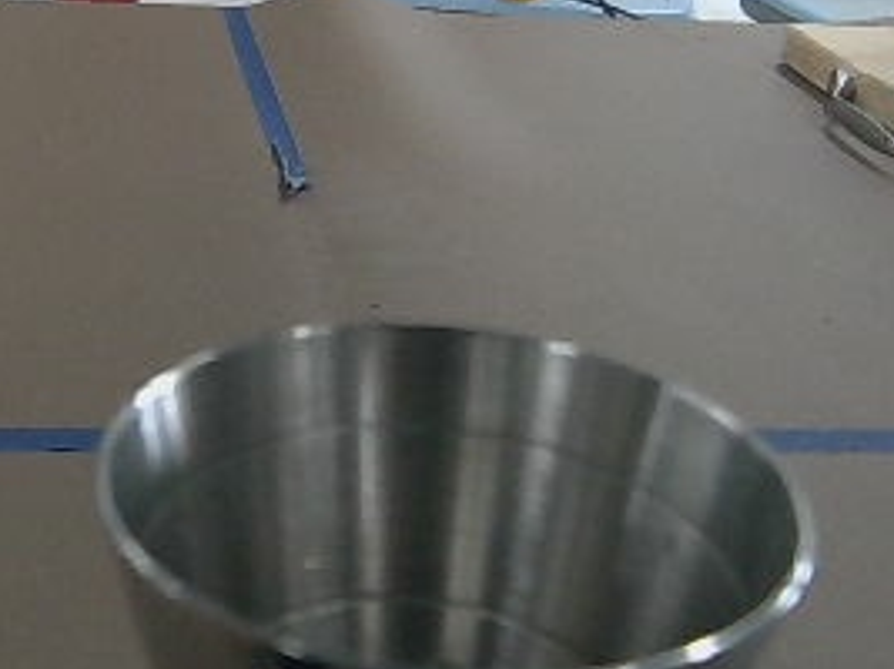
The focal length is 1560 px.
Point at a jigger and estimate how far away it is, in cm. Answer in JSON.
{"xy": [457, 573], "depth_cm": 18.3}
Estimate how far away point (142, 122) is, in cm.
55.4
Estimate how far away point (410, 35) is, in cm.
68.6
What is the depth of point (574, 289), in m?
0.437
